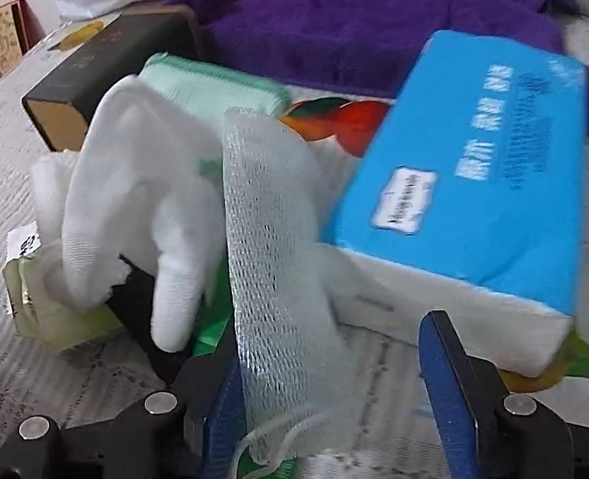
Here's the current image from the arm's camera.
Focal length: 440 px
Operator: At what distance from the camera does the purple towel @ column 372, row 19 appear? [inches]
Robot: around 13in
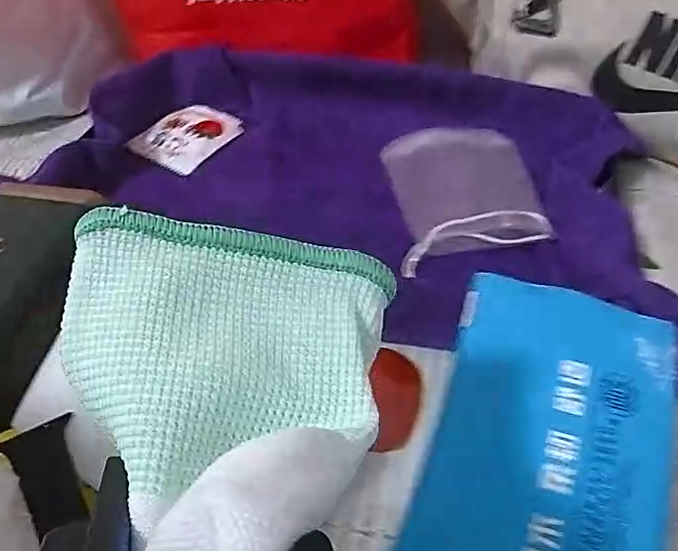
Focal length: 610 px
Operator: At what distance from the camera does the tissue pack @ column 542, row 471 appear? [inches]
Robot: around 7in
